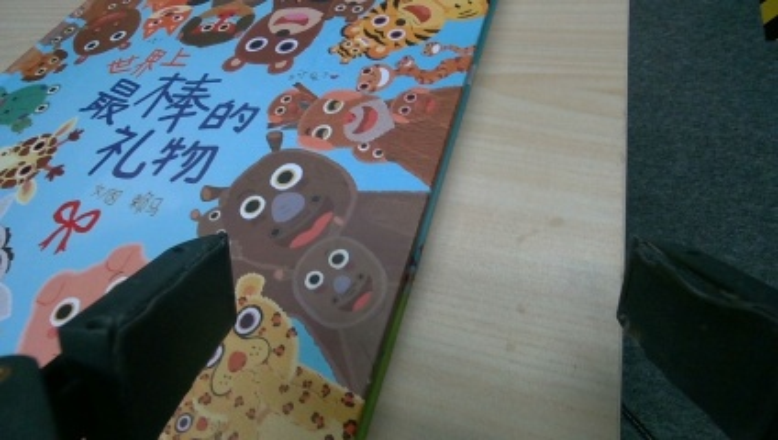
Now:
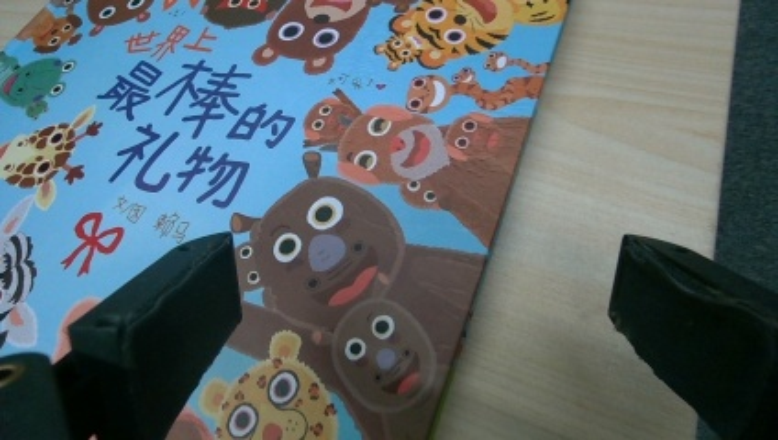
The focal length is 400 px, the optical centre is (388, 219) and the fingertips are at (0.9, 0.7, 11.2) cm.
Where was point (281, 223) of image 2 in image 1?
[247, 188]
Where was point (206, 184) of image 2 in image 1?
[179, 166]
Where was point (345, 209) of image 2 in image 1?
[304, 171]
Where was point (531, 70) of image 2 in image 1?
[460, 52]
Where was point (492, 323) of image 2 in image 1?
[440, 253]
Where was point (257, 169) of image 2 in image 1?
[226, 150]
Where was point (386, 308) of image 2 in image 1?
[341, 244]
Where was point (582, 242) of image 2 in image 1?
[515, 182]
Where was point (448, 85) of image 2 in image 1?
[392, 69]
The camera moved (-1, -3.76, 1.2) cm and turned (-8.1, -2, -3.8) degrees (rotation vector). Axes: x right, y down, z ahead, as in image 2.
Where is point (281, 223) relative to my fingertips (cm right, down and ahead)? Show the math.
Same point in image 1: (247, 188)
Lens distortion: small
Corrected for the turn = (247, 188) rotated by (8.1, 2, 3.8) degrees = (264, 122)
Disparity in y = 122 - 223 = -101 px
Pixels from centre = 122 - 219 = -97 px
Depth = (focal length * move down - pixels from centre * move ahead) / disparity = (400 * (-3.76) - (-97) * 1.2) / (-101) = (-1504 - (-116.4)) / (-101) = -1387.6 / (-101) = 13.7 cm
Right of the camera = (x - centre x) * depth / focal length = (281 - 388) * 13.7 / 400 = -3.7 cm
Down from the camera = (y - centre y) * depth / focal length = (223 - 219) * 13.7 / 400 = 0.1 cm
Offset = (right, down, depth) - fingertips = (-3.7, 0.1, 13.7) - (0.9, 0.7, 11.2) = (-4.6, -0.6, 2.5) cm
Would closing now pinch that exact spot? no
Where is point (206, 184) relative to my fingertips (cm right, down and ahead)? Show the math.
Same point in image 1: (179, 166)
Lens distortion: small
Corrected for the turn = (179, 166) rotated by (8.1, 2, 3.8) degrees = (196, 95)
Disparity in y = 95 - 184 = -89 px
Pixels from centre = 95 - 219 = -124 px
Depth = (focal length * move down - pixels from centre * move ahead) / disparity = (400 * (-3.76) - (-124) * 1.2) / (-89) = (-1504 - (-148.8)) / (-89) = -1355.2 / (-89) = 15.2 cm
Right of the camera = (x - centre x) * depth / focal length = (206 - 388) * 15.2 / 400 = -6.9 cm
Down from the camera = (y - centre y) * depth / focal length = (184 - 219) * 15.2 / 400 = -1.3 cm
Offset = (right, down, depth) - fingertips = (-6.9, -1.3, 15.2) - (0.9, 0.7, 11.2) = (-7.8, -2.0, 4.0) cm
Would closing now pinch that exact spot? no
